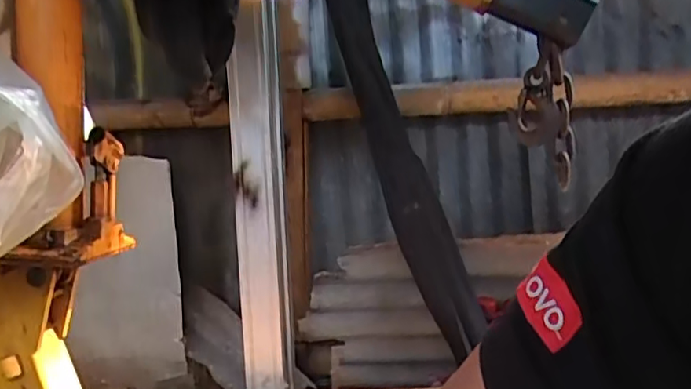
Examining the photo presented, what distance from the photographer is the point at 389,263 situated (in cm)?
139.3

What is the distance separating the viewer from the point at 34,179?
2.249 feet

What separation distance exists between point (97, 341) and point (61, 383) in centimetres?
65.2

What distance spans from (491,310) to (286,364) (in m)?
0.458

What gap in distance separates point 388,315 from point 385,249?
184mm

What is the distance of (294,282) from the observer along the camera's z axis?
1.458 meters

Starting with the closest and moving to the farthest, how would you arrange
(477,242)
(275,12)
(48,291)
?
(48,291)
(275,12)
(477,242)

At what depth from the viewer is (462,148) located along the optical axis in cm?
149.9

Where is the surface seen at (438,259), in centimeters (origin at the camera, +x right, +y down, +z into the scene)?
(19.5, 13.7, 130.5)

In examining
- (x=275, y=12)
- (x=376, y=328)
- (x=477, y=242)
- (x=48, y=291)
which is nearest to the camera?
(x=48, y=291)

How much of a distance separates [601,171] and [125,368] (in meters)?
1.274

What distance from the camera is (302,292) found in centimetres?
150.0

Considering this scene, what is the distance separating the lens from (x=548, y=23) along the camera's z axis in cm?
77.7

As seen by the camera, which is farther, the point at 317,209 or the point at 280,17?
the point at 317,209

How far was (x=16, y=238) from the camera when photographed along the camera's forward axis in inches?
28.80

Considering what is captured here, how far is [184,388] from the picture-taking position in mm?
1628

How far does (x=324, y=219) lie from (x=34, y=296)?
32.72 inches

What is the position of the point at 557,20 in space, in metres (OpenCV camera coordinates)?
(0.263, -0.216, 0.774)

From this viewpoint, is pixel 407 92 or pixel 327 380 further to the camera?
pixel 327 380

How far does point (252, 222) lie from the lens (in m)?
1.195

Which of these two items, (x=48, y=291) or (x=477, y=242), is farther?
(x=477, y=242)

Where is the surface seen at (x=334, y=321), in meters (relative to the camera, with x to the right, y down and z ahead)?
(-0.025, 0.304, 1.497)

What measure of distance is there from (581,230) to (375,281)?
112.7cm
